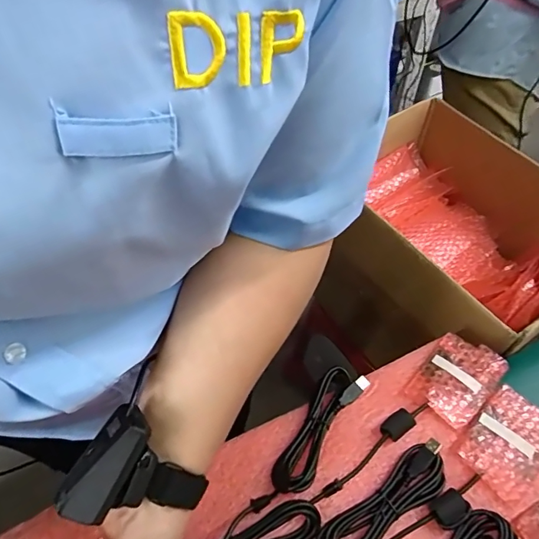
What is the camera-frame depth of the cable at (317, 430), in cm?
45.0
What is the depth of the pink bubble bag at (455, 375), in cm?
48.4
